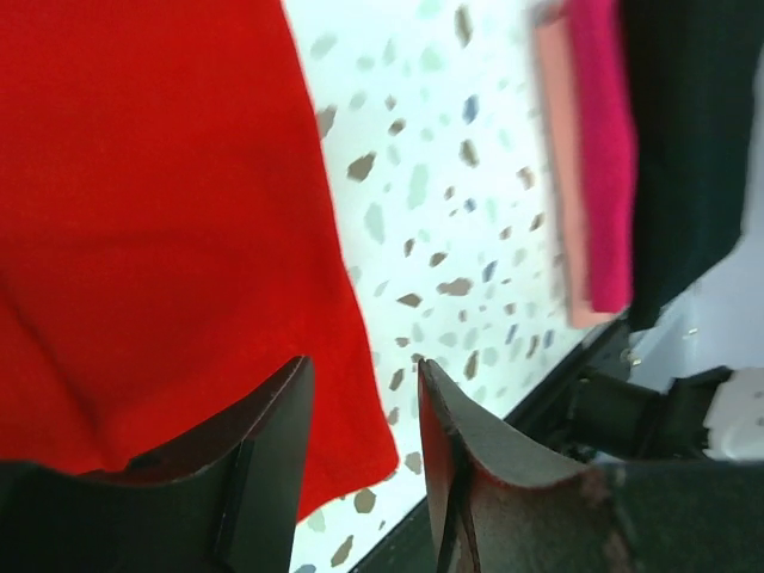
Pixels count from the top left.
Which half of the photo could you skip when looking for the part of the red cloth at <171, 262>, right or left?
=> Right
To fix the centring error on the red cloth at <171, 262>, should the camera be rotated left or right?
=> Left
